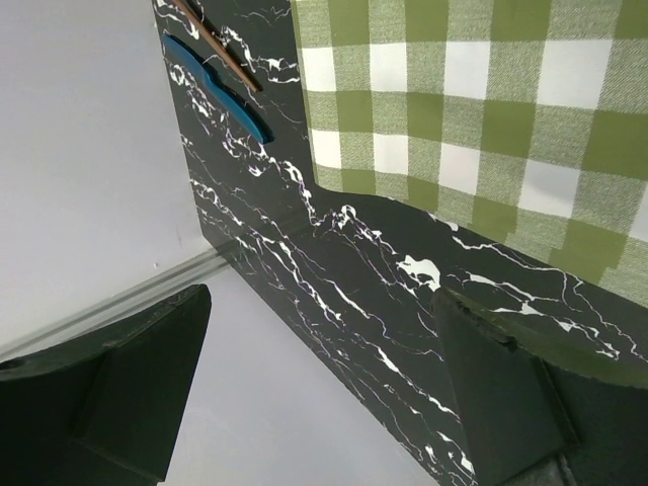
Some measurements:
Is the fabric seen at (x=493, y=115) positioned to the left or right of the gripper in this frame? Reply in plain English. To bring the tool in line with the fabric seen at (x=493, y=115), nudge it right.
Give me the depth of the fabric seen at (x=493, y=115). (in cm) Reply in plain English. The fabric seen at (x=493, y=115) appears at a camera distance of 18.9 cm.
